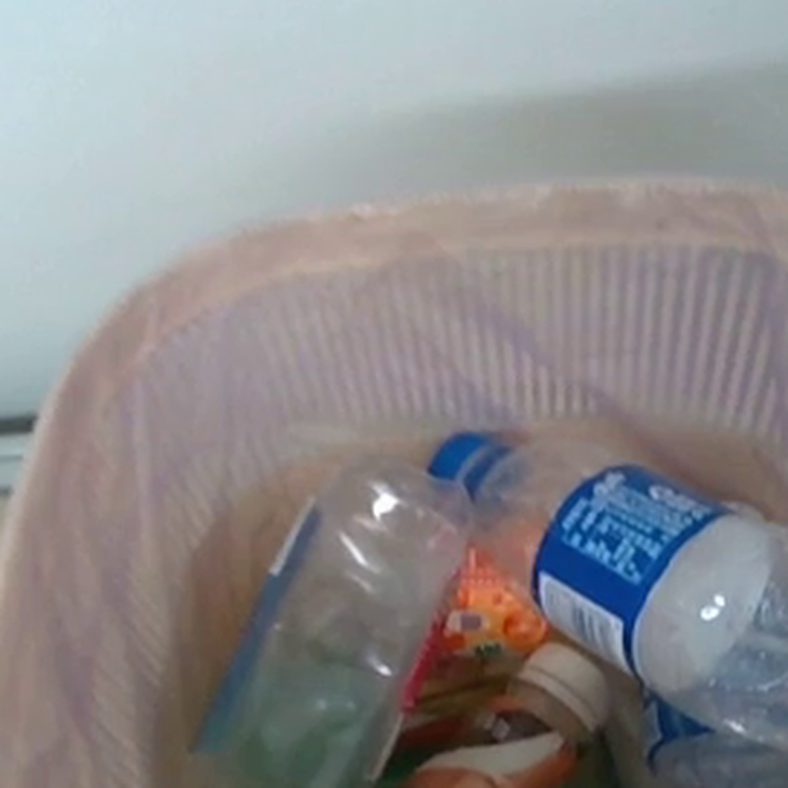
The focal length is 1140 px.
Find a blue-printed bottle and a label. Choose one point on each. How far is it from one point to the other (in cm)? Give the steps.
Blue-printed bottle: pixel (743, 621), depth ≈ 30.3 cm
Label: pixel (618, 528), depth ≈ 32.7 cm
Difference across the image ≈ 3.6 cm
Depth difference = 32.7 - 30.3 = 2.4 cm
Total distance = √(difference across the image² + depth difference²) = √(3.6² + 2.4²) = 4.3 cm
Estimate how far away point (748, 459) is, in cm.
37.8
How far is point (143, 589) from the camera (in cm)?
35.3
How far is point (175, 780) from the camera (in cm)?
36.1
